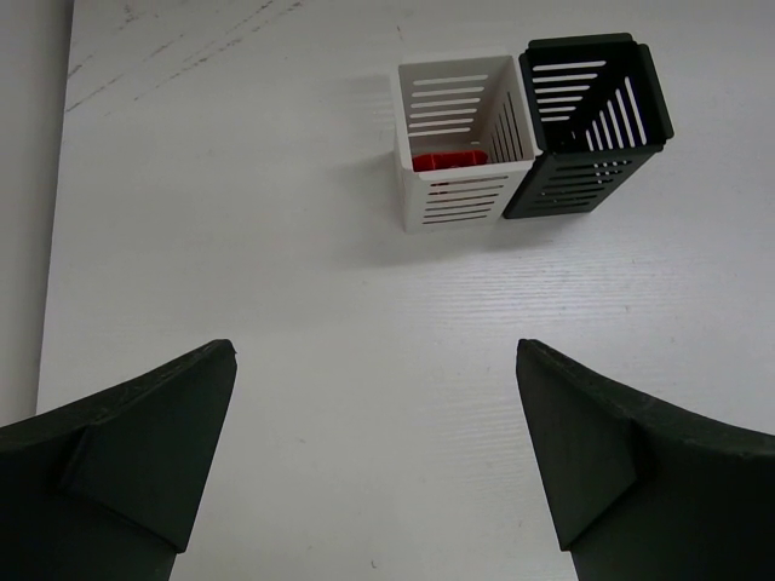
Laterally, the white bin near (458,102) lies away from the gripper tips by 2.2 inches to the right.
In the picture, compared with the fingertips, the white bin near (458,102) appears higher.
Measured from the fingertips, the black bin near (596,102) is 12.1 inches away.
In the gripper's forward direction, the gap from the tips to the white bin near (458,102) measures 9.5 inches.
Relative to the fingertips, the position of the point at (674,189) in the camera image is higher.
